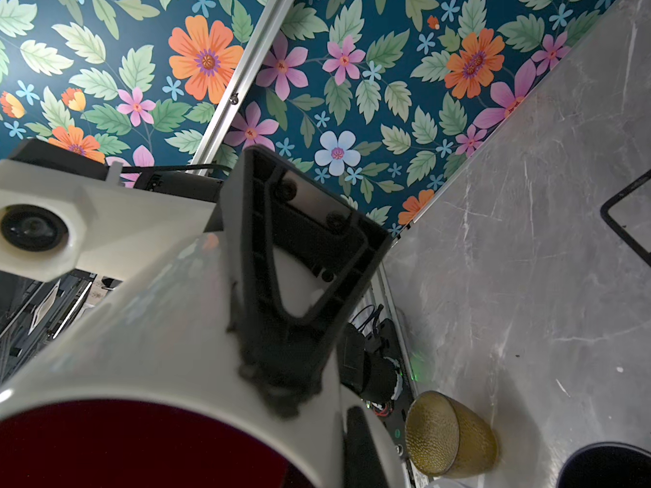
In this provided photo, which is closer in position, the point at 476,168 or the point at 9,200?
the point at 9,200

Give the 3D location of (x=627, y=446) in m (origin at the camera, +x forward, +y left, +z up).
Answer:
(0.202, -0.189, -0.119)

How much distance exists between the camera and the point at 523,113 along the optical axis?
0.51 m

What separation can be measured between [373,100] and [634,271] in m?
0.43

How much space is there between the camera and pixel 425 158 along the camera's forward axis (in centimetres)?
65.1

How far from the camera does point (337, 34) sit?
51.9cm

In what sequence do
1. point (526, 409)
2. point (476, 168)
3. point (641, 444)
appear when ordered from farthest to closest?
1. point (476, 168)
2. point (526, 409)
3. point (641, 444)

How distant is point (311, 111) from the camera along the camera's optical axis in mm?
589

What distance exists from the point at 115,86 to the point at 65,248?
0.53m

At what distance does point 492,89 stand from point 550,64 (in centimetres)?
9.8

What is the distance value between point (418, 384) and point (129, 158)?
0.62 metres

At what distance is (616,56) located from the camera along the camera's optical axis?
0.41m

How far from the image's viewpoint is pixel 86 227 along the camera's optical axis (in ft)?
0.45

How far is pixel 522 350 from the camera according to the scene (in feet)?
1.22

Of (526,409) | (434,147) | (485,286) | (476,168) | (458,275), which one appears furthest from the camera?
(434,147)

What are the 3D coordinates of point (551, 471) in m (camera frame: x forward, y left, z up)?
(0.308, -0.213, -0.201)

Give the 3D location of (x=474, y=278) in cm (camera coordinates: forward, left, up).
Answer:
(46.5, -21.4, -4.6)

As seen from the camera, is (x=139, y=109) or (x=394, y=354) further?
(x=139, y=109)

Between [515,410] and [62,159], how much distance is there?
0.43 meters

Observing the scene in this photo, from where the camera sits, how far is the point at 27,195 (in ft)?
0.40

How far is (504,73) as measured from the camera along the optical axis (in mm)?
561

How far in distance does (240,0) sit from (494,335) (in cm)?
56.7

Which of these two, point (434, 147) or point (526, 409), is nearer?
point (526, 409)
